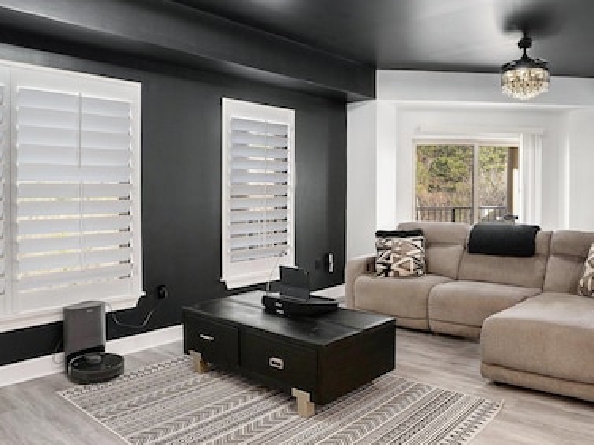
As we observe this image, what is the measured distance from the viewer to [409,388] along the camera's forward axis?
10.2 ft

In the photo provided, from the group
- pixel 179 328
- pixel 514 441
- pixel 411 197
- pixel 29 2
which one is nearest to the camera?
pixel 514 441

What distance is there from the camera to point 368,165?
5.78 meters

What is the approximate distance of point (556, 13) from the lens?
12.0ft

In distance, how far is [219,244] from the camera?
4726 mm

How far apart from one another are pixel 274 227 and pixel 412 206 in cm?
210

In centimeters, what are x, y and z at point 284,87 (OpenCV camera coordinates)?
(-11, -138, 515)

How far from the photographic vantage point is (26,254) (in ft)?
11.8

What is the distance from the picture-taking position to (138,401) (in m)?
3.14

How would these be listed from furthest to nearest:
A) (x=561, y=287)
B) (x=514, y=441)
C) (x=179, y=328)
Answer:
(x=179, y=328) > (x=561, y=287) > (x=514, y=441)

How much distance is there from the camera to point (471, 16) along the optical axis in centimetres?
383

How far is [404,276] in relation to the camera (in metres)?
4.50

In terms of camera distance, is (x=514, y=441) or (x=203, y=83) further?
(x=203, y=83)

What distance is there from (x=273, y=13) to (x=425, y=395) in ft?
9.97

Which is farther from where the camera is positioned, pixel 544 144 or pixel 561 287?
pixel 544 144

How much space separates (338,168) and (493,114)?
2280 millimetres

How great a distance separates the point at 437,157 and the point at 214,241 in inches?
134

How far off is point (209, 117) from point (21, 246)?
184 centimetres

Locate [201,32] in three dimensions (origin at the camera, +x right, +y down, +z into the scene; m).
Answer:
(-0.71, -1.48, 3.99)

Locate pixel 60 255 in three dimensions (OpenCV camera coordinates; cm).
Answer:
(-162, 23, 374)

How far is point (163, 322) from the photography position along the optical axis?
4383 mm

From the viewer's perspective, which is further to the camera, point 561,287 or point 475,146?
point 475,146

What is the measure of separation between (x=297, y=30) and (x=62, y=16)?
185cm
